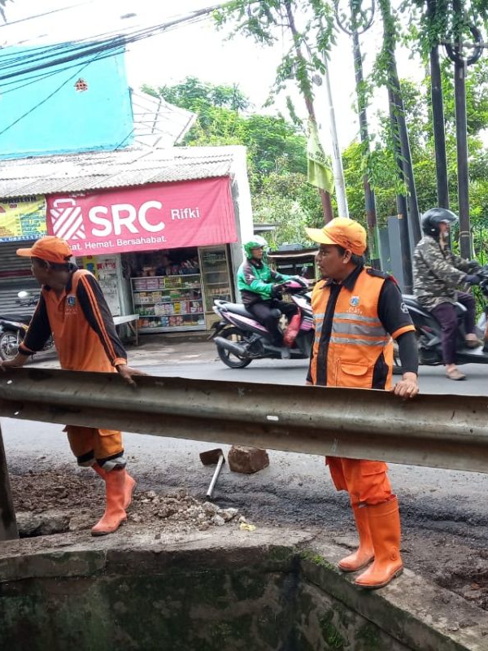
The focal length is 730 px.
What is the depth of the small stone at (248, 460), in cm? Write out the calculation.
Edge pixels: (226, 458), (269, 463)
Real size ≈ 28.8 cm
Apparent size = √((269 - 226)² + (463 - 458)²) = 43 px
Distance = focal length × real size / apparent size = 730 × 28.8 / 43 = 488.9 cm
